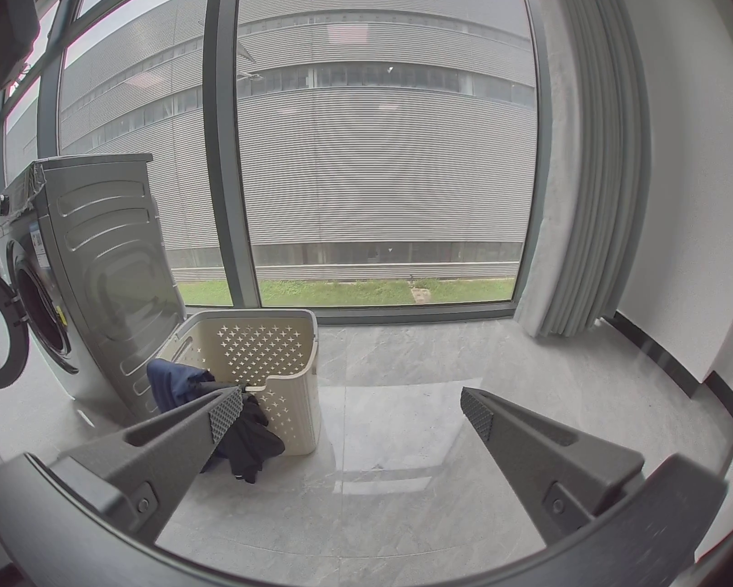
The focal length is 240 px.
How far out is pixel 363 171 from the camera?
3.053 feet

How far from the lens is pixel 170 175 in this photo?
81.2 centimetres

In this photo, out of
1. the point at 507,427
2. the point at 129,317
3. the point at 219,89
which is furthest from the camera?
the point at 219,89

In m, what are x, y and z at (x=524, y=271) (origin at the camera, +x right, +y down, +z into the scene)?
(0.868, -0.103, 1.171)

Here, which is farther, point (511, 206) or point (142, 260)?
point (511, 206)

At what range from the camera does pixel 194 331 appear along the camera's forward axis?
1.865 feet

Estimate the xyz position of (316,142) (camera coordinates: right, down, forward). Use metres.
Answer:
(-0.199, -0.629, 0.852)

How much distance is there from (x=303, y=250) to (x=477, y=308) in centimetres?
96.0

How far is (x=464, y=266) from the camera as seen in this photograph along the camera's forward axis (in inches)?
46.63

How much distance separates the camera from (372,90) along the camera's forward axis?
2.513 ft

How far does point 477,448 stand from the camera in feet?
1.988

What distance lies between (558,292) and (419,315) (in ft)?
2.191

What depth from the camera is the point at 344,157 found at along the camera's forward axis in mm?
894

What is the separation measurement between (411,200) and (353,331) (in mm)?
667

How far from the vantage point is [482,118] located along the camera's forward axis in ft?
2.759

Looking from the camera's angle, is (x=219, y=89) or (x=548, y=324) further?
(x=548, y=324)

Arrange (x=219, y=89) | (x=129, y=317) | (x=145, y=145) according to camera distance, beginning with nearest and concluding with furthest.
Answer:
(x=129, y=317) → (x=219, y=89) → (x=145, y=145)

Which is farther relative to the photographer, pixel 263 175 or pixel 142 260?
pixel 263 175

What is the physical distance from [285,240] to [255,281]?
27.3cm

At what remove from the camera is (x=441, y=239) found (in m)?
1.108

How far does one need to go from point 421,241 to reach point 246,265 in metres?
0.831

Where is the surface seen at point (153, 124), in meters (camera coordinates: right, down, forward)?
(-1.002, -0.783, 0.673)

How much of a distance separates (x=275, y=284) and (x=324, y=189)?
0.532 m
